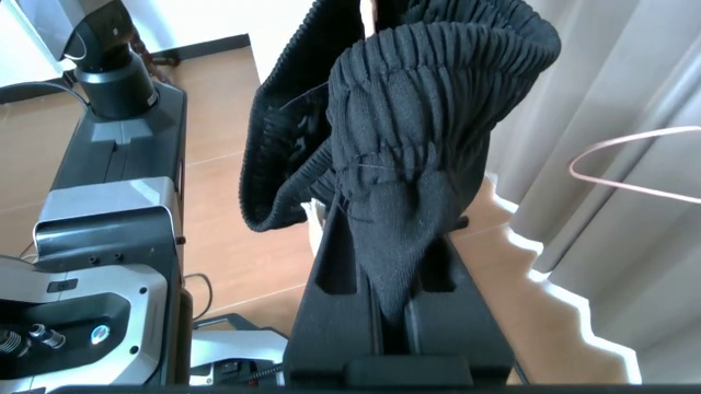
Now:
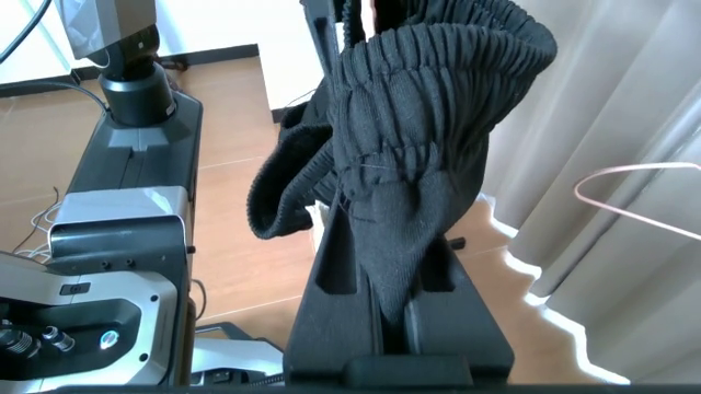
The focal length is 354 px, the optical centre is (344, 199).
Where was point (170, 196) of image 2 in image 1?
[156, 187]
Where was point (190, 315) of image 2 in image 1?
[184, 306]
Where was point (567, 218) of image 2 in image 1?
[566, 192]
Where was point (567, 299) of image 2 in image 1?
[569, 273]
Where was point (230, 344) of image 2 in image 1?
[237, 334]
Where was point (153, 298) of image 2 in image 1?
[142, 290]
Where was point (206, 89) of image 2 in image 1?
[199, 83]
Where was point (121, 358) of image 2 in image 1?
[111, 352]
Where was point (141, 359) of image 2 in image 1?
[132, 352]
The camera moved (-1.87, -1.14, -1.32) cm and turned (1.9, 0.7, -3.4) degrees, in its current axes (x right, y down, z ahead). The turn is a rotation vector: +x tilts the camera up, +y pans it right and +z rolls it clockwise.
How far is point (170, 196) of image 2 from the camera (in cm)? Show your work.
Match in image 1: (156, 187)
Lens distortion: small
With the camera's turn undone = (156, 187) rotated by (-1.9, -0.7, 3.4) degrees = (151, 187)
Parallax in x = 151 - 170 = -19 px
Pixels from centre = 151 - 344 = -193 px
Depth = (focal length * move right - pixels from centre * move ahead) / parallax = (354 * (-1.87) - (-193) * (-1.32)) / (-19) = (-661.98 - 254.76) / (-19) = -916.74 / (-19) = 48.2 cm
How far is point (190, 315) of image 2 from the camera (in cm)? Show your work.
Match in image 1: (184, 306)
Lens distortion: small
With the camera's turn undone = (184, 306) rotated by (-1.9, -0.7, 3.4) degrees = (171, 310)
Parallax in x = 171 - 190 = -19 px
Pixels from centre = 171 - 344 = -173 px
Depth = (focal length * move right - pixels from centre * move ahead) / parallax = (354 * (-1.87) - (-173) * (-1.32)) / (-19) = (-661.98 - 228.36) / (-19) = -890.34 / (-19) = 46.9 cm
